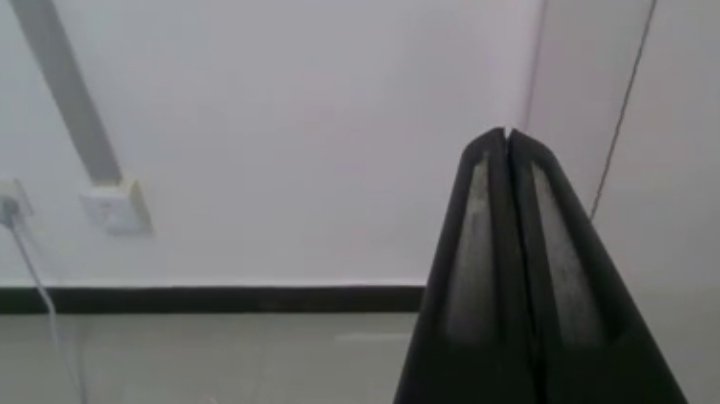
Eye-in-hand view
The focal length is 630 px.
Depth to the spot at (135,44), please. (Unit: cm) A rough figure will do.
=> 74 centimetres
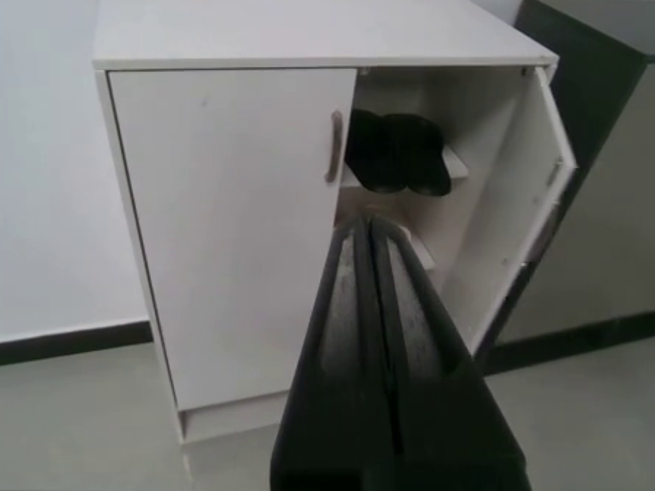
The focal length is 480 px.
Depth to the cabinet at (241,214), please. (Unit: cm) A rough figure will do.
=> 54 centimetres
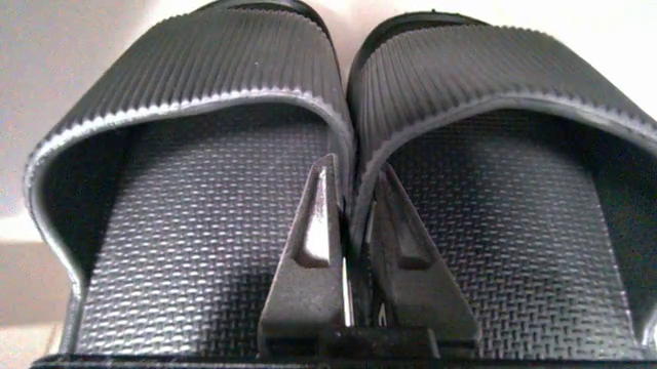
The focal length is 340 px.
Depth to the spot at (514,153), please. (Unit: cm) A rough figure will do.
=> 24 centimetres
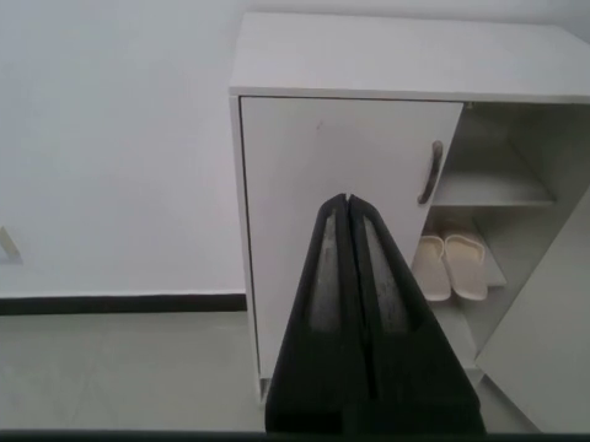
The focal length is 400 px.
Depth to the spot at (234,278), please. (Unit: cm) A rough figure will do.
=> 99 centimetres
